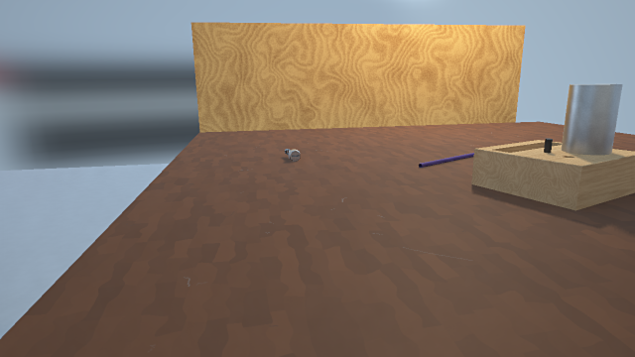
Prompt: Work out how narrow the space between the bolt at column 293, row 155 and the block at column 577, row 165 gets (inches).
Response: 9 inches

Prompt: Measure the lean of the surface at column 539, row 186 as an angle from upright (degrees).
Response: 0 deg

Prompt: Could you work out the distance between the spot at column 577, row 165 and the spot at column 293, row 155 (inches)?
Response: 13 inches

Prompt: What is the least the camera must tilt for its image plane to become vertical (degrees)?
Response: 14 deg

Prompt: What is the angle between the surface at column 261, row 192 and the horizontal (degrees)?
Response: 0 deg

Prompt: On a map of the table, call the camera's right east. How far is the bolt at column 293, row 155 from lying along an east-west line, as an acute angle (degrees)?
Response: 70 deg

